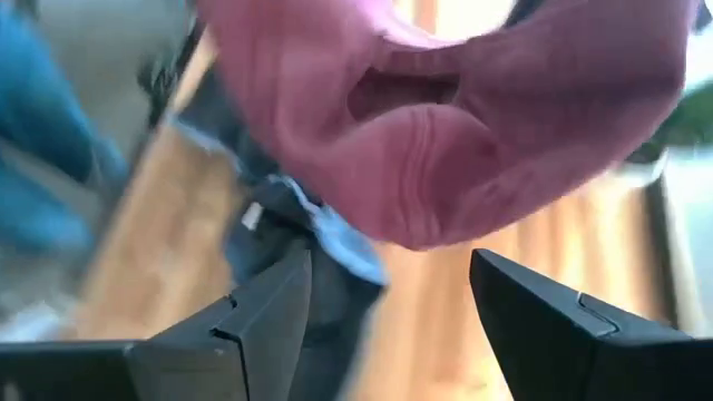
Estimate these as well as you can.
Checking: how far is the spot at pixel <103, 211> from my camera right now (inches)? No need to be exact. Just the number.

19

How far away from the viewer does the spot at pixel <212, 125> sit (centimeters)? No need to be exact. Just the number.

53

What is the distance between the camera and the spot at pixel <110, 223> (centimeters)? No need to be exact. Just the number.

48

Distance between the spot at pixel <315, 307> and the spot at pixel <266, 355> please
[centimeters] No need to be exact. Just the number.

39

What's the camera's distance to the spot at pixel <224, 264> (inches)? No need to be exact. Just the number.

18

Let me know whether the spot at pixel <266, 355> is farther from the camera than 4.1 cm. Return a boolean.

True

